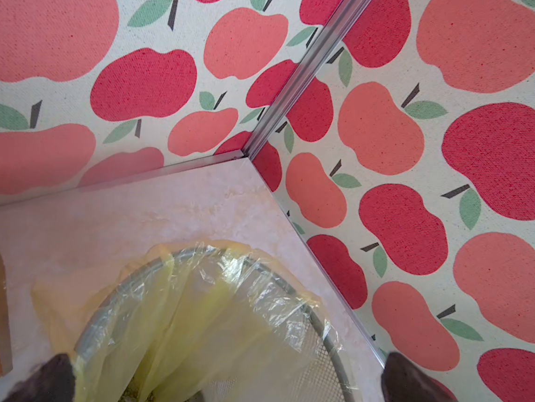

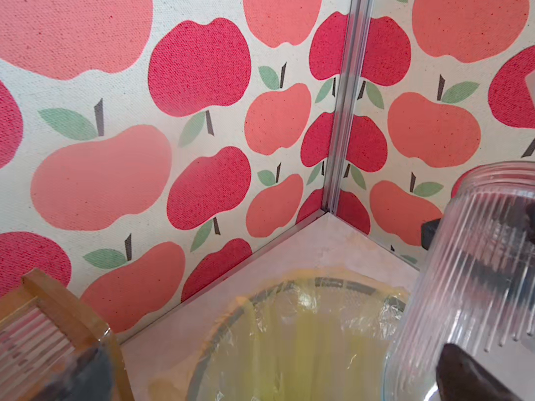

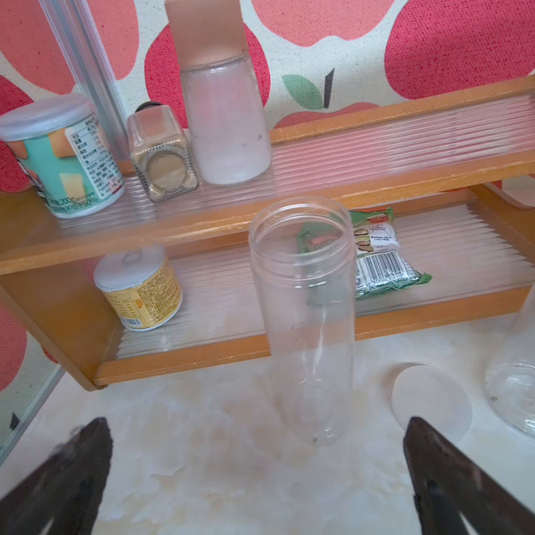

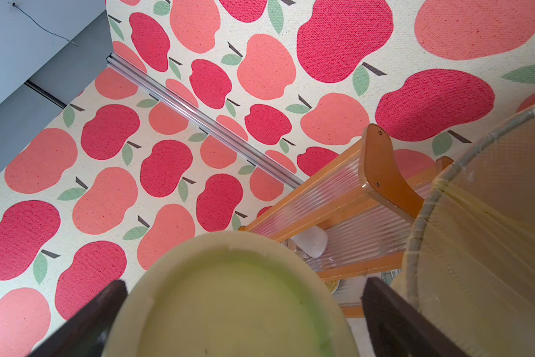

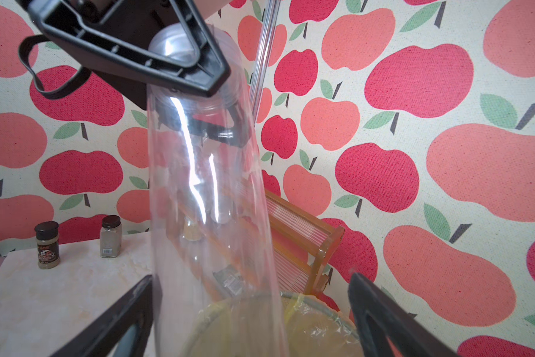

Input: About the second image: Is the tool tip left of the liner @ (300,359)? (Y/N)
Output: Y
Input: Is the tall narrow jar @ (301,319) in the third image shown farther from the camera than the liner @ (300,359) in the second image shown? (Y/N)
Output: N
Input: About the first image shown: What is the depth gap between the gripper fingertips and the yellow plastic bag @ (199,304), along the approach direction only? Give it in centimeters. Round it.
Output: 15
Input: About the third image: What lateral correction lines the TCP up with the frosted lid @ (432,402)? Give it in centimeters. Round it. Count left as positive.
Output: -14
